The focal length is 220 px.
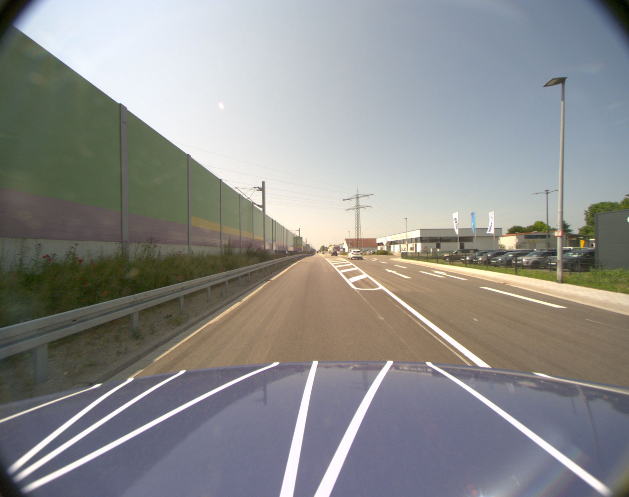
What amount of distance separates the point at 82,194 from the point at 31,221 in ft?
4.58

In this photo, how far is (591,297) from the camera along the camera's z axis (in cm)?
751

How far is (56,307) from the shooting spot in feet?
13.9

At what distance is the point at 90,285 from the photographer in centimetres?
502

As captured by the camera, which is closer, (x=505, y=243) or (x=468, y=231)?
(x=468, y=231)

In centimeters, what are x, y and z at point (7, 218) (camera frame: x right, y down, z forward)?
(-644, -68, 461)

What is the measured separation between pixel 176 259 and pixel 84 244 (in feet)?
11.5

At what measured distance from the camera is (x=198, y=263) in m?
9.53

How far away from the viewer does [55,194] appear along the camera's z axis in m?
5.46

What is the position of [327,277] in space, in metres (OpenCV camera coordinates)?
(0.70, 1.61, 13.51)

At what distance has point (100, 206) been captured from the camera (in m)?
6.59

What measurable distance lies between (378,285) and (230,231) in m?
11.3

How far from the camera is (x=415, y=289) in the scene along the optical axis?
30.5 feet

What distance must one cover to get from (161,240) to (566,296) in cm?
1529

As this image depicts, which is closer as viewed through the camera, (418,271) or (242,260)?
(242,260)

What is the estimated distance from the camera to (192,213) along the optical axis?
37.5 feet

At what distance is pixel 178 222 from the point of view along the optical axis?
10.3m

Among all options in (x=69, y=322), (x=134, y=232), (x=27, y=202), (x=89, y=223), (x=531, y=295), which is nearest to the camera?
(x=69, y=322)

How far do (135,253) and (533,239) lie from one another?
3846 inches

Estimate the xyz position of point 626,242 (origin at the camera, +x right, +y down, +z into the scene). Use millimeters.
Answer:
(18992, -493, 13481)

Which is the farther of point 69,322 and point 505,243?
point 505,243

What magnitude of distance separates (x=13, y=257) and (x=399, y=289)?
11086 mm

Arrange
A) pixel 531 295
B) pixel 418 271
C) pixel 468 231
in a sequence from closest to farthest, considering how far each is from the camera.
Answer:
pixel 531 295 < pixel 418 271 < pixel 468 231
